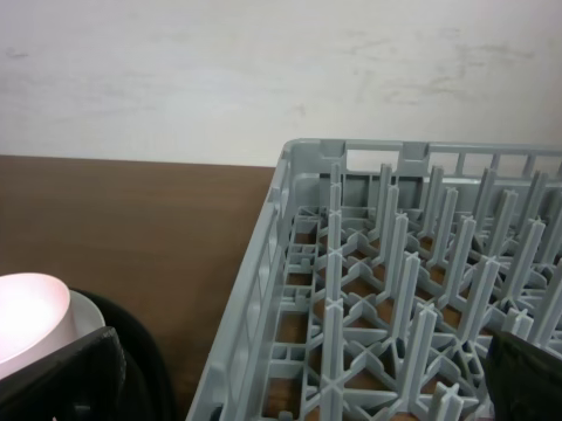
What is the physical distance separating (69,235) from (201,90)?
28.6cm

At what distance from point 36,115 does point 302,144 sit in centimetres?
51.4

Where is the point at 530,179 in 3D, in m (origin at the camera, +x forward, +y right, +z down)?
(0.406, 0.279, -0.035)

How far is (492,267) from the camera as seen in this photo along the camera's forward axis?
0.867ft

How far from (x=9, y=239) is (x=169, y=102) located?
0.296 metres

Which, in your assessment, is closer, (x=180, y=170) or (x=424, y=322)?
(x=424, y=322)

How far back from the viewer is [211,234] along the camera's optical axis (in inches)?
18.46

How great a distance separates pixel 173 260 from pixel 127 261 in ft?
0.167

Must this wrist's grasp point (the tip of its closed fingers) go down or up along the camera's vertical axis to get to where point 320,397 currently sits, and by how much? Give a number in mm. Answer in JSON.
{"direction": "down", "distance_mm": 89}

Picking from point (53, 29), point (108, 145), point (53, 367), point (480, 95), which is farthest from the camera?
point (108, 145)

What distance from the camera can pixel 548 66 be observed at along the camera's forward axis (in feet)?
1.644

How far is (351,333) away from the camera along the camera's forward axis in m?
0.295

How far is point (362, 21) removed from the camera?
517mm

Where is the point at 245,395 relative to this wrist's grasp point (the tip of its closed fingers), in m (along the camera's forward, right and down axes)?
(0.114, -0.024, 0.067)

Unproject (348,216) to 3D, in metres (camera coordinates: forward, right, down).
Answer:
(0.455, 0.082, 0.008)

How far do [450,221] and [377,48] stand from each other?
0.289 meters

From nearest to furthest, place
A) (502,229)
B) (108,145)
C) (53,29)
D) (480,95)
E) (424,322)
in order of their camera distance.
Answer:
(424,322)
(502,229)
(480,95)
(53,29)
(108,145)

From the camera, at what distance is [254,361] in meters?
0.230

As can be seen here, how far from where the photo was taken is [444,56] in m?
0.519

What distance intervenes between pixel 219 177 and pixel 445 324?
0.416 m

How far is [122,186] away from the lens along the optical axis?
1.944 ft

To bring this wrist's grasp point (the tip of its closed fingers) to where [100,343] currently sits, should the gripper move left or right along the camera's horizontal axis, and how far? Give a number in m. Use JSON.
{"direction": "left", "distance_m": 0.046}

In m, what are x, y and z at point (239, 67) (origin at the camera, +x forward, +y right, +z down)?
(0.576, -0.062, -0.217)

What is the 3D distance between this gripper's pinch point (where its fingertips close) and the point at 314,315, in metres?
0.226

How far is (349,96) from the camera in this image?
568 millimetres

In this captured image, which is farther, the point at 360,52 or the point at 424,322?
the point at 360,52

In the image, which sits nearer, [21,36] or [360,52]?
[360,52]
